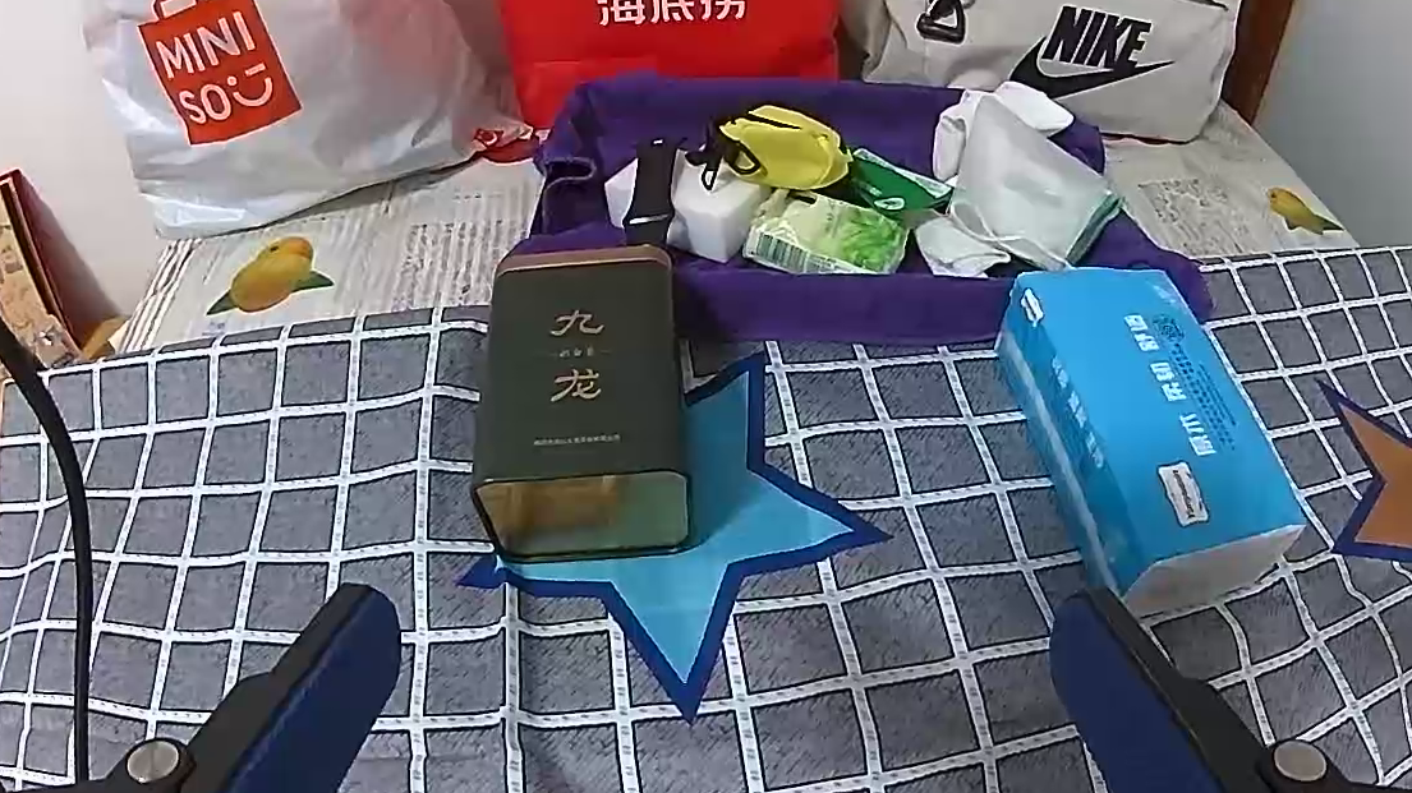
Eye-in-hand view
Would turning the camera right swing it away from or toward the white plastic bag @ (280, 61)? away from
Does the left side of the frame lie nearer to the white plastic bag @ (280, 61) than the right side does? yes
